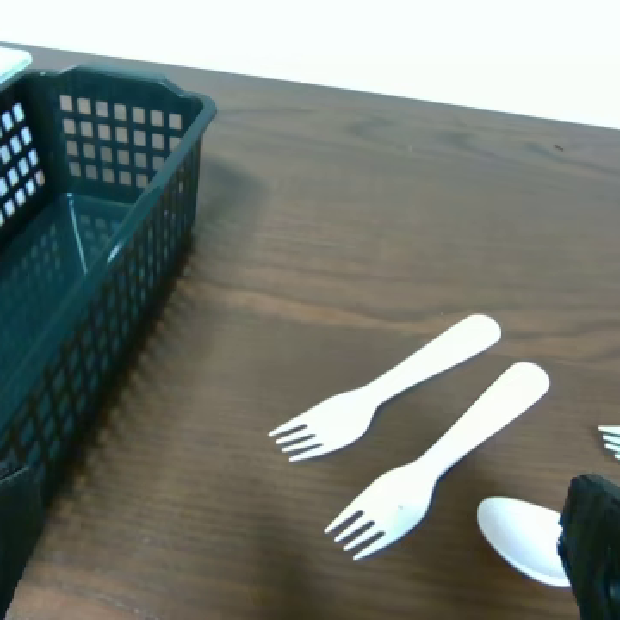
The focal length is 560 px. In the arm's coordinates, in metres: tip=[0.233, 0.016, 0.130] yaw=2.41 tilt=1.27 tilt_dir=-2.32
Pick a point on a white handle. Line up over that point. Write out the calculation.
White handle: pixel (471, 336)
Spot straight below the gripper: below the image
Gap right in the image ~ 0.108 m
Gap up in the image ~ 0.186 m
Image right, in the arm's axes = (cos(yaw), sin(yaw)) = (cos(2.41), sin(2.41)) = (-0.744, 0.668)
Image up, in the arm's axes = (-sin(yaw), cos(yaw)) = (-0.668, -0.744)
Move = gap right * image right + gap up * image up = 0.108 * (-0.744, 0.668) + 0.186 * (-0.668, -0.744) = (-0.205, -0.066) m
Target = tip + move = (0.233, 0.016) + (-0.205, -0.066) = (0.028, -0.050) m
Distance to move = sqrt((-0.205)**2 + (-0.066)**2) = 0.215 m
Lined up before the move (within 0.02 m)? 0.215 >= 0.02, so no
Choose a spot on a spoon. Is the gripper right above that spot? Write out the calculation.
Spoon: pixel (517, 524)
Spot straight below the gripper: below the image
Gap right in the image ~ 0.104 m
Gap up in the image ~ 0.072 m
Image right, in the arm's axes = (cos(yaw), sin(yaw)) = (cos(2.41), sin(2.41)) = (-0.744, 0.668)
Image up, in the arm's axes = (-sin(yaw), cos(yaw)) = (-0.668, -0.744)
Move = gap right * image right + gap up * image up = 0.104 * (-0.744, 0.668) + 0.072 * (-0.668, -0.744) = (-0.125, 0.016) m
Target = tip + move = (0.233, 0.016) + (-0.125, 0.016) = (0.108, 0.032) m
Distance to move = sqrt((-0.125)**2 + 0.016**2) = 0.126 m
Lined up (within 0.02 m)? 0.126 >= 0.02, so no
